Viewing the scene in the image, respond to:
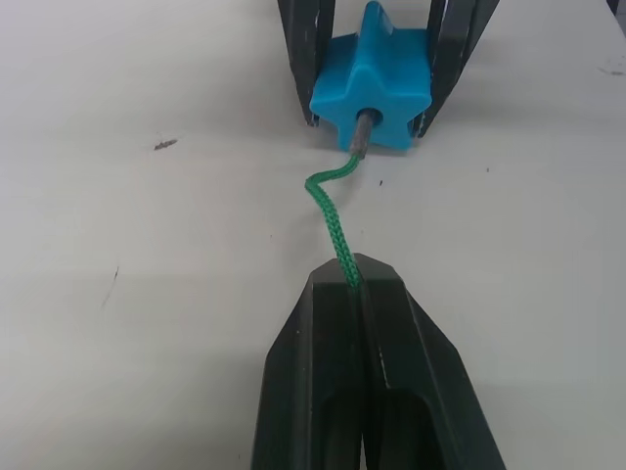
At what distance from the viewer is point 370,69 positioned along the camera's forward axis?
0.315 ft

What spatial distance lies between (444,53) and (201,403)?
10.7cm

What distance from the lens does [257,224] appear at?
110mm

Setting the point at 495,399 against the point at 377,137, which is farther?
the point at 377,137

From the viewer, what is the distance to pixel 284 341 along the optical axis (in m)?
0.069

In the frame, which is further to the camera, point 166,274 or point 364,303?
point 166,274

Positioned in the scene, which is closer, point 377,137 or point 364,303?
point 364,303

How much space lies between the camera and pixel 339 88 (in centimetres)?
10.4

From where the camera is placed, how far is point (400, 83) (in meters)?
0.101

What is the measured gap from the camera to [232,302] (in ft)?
0.323

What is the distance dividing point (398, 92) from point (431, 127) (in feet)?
0.106

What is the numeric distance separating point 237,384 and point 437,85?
9.4 cm

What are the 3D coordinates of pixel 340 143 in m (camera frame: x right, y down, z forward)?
(0.008, -0.028, 0.118)

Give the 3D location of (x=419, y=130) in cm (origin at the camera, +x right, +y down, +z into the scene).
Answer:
(3.2, -3.1, 11.5)

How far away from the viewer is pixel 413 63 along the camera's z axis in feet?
0.341

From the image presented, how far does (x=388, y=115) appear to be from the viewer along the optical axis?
0.343 ft

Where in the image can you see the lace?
[333,220]
